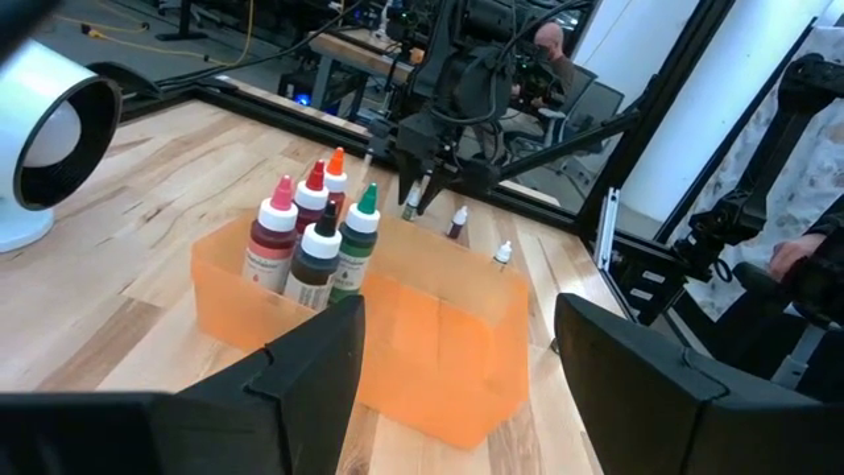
If the gripper were to line up with the small bottle seen at (314, 263), would it shift left or right? Format: JSON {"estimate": "left"}
Is the gripper going to be short of the small bottle seen at (314, 263) even after moving 4 inches in the direction it points? Format: JSON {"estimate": true}
